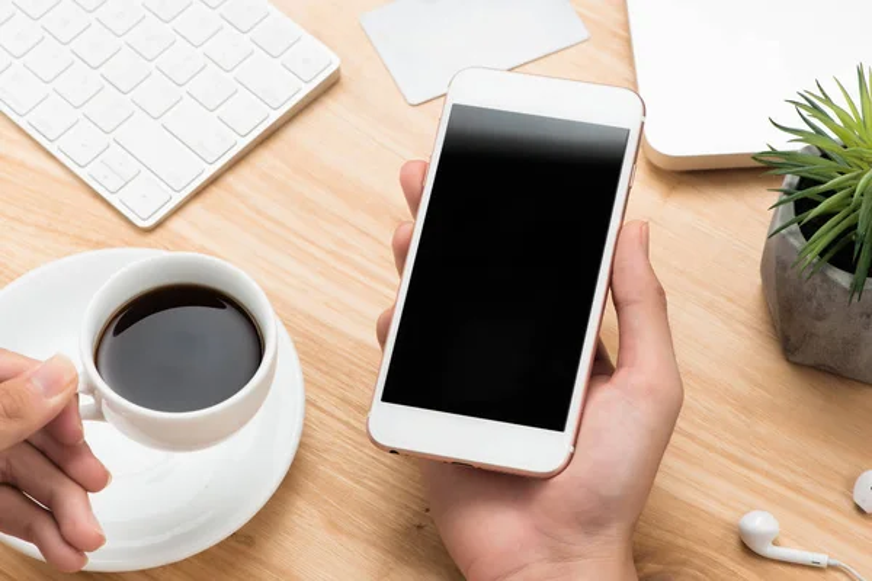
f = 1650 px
**Does the black coffee sit beyond the 380 mm mark from the camera?**
Yes.

**At what distance from the camera does the white coffee cup appear in mm?**
Around 549 mm.

**How far are the keyboard key @ (159, 151) and the black coffee @ (179, 349) from each other in mm?**
Around 110 mm.

